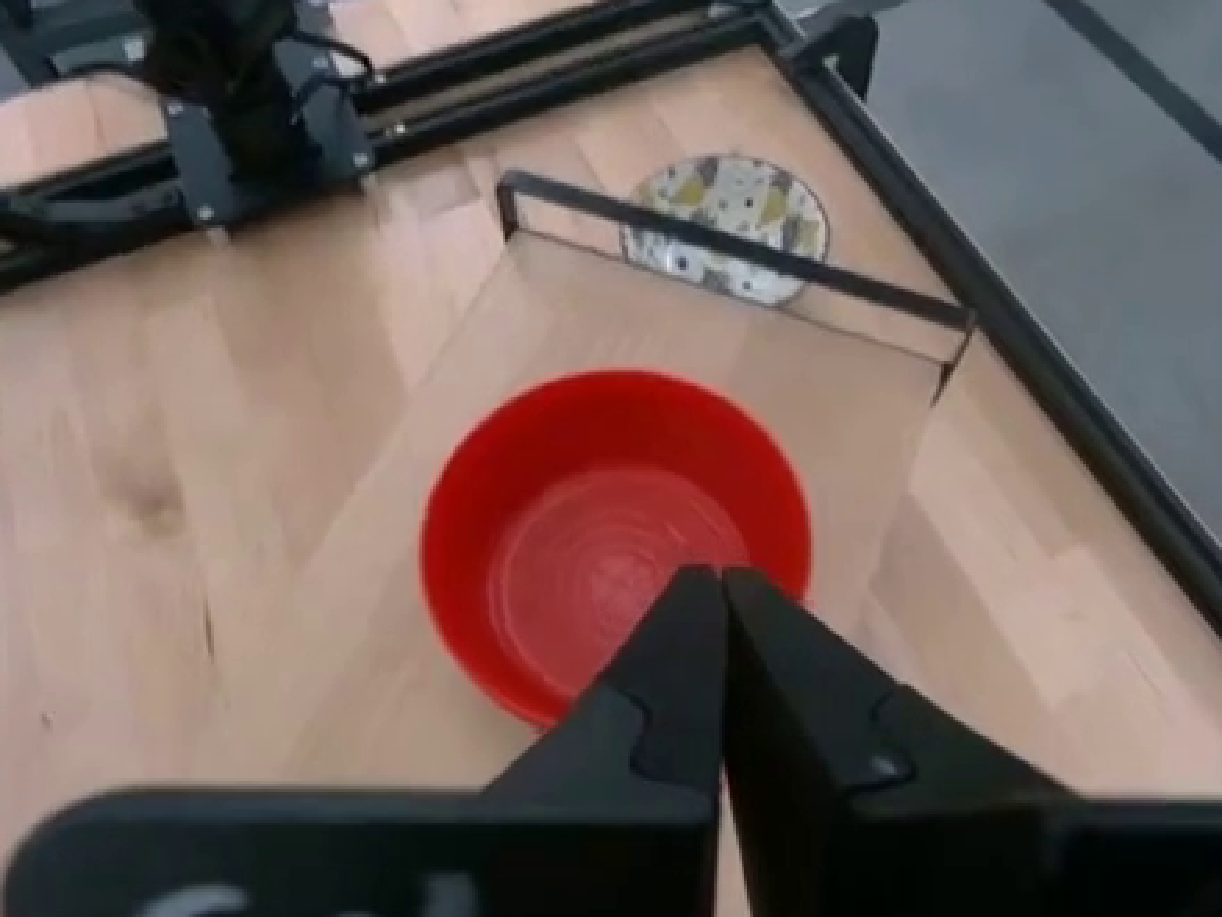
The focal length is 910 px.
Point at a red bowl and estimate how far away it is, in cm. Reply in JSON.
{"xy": [617, 479], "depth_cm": 33.4}
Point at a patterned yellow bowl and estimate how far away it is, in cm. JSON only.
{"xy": [734, 195], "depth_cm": 57.1}
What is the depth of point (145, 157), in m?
0.63
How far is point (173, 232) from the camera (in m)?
0.62
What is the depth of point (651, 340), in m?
0.39
